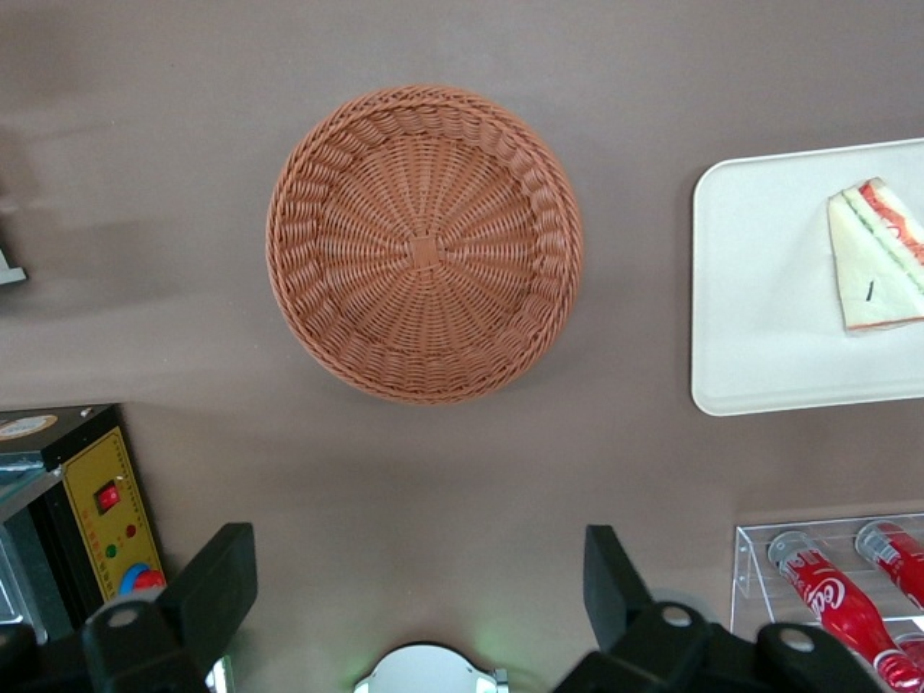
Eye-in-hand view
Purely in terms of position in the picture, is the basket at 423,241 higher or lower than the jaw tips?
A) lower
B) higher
B
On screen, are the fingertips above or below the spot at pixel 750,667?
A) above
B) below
A
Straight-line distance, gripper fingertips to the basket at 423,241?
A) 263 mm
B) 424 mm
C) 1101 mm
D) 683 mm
B
